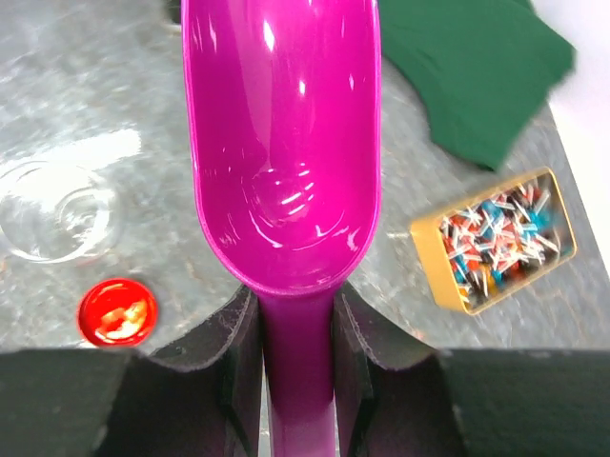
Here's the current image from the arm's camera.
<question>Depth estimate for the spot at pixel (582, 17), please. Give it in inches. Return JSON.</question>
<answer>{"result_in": 18.3}</answer>
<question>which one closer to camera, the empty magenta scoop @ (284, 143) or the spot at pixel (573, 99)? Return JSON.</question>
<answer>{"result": "empty magenta scoop @ (284, 143)"}</answer>
